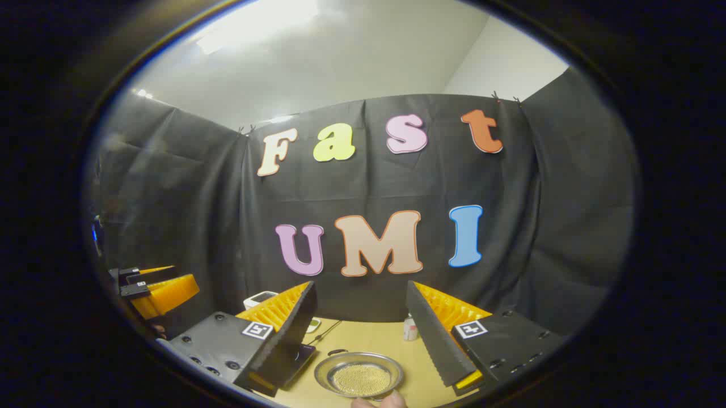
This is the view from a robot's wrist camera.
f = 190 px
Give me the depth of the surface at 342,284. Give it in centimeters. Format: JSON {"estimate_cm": 80.5}
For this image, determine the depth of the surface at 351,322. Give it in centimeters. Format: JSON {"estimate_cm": 78.0}
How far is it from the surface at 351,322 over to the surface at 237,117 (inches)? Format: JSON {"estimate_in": 128.5}
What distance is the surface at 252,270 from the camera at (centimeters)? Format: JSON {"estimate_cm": 90.9}
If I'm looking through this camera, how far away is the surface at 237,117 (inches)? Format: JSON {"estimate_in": 78.8}
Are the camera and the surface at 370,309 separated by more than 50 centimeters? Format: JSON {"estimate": true}
